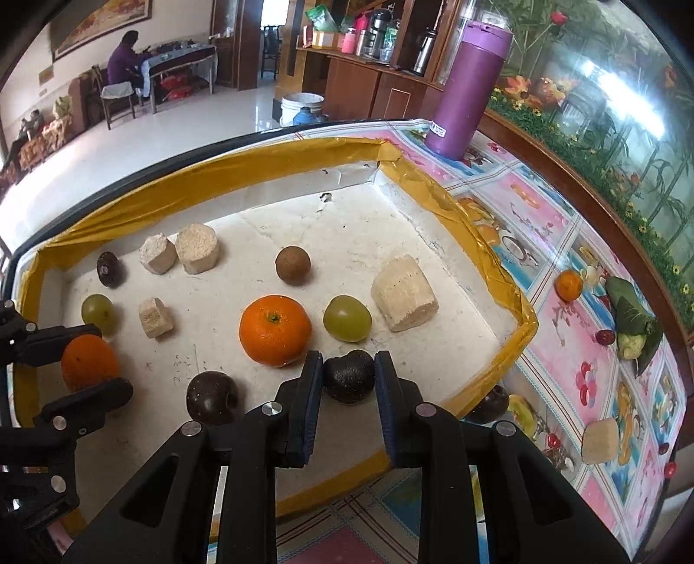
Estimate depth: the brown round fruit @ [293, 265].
Around 148 mm.
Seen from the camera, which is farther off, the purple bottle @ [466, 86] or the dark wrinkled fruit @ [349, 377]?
That would be the purple bottle.
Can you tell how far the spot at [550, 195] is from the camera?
It's about 314 mm away.
